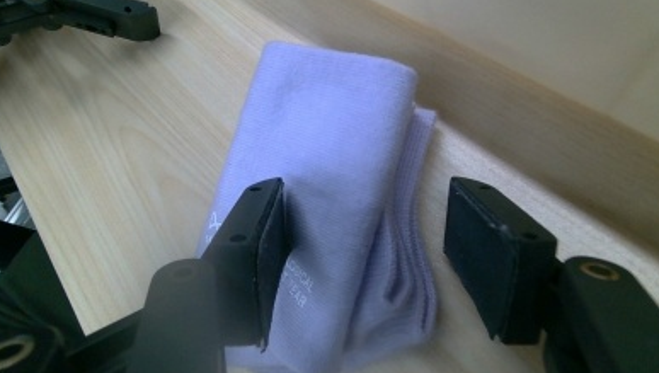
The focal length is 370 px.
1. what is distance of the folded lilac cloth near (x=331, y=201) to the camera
Approximately 9.5 cm.
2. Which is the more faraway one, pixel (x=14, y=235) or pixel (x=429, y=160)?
Pixel (x=14, y=235).
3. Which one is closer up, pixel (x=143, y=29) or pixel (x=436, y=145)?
Pixel (x=436, y=145).
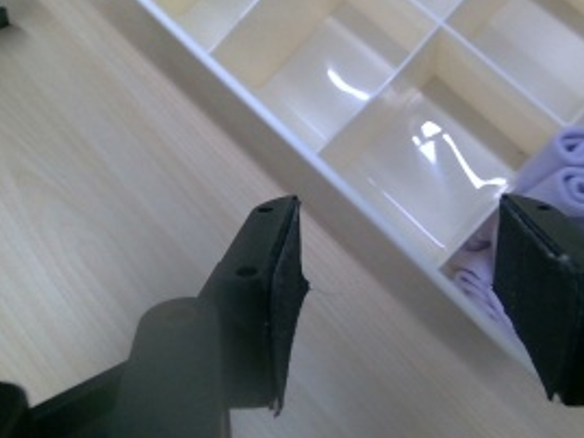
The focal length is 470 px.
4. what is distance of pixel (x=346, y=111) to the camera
Approximately 21.2 cm.
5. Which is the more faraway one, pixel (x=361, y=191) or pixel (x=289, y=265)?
Pixel (x=361, y=191).
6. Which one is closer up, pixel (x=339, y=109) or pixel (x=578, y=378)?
Pixel (x=578, y=378).
